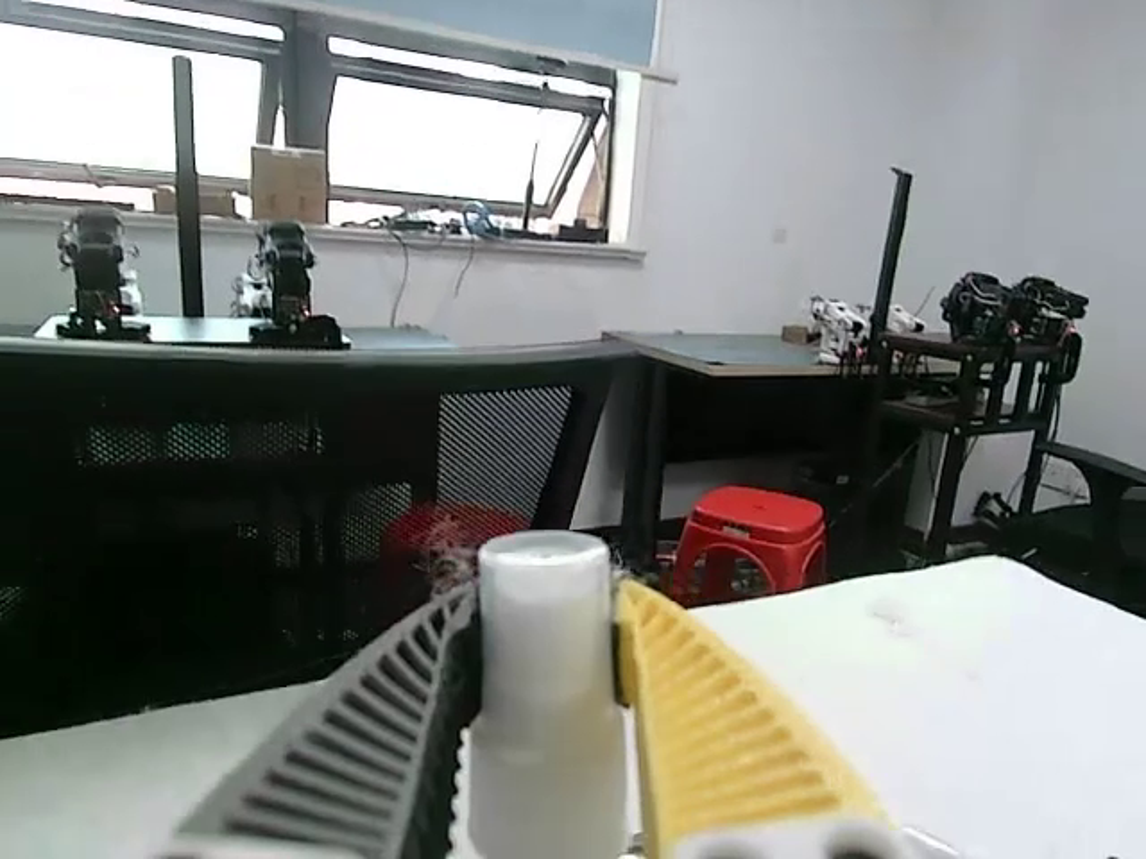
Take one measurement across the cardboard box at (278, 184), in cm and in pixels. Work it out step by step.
Physical span ≈ 17.0 cm
Edge pixels: (251, 184), (326, 184)
Apparent span = 326 - 251 = 75 px
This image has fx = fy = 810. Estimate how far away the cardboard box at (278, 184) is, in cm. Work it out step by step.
Depth = focal length · physical span / apparent span = 810 · 17.0 / 75 = 183.6 cm
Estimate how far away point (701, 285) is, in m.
2.415
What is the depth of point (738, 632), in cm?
53.2
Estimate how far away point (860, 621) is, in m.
0.544
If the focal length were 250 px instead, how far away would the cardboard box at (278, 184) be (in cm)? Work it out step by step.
Depth = focal length · physical span / apparent span = 250 · 17.0 / 75 = 56.7 cm
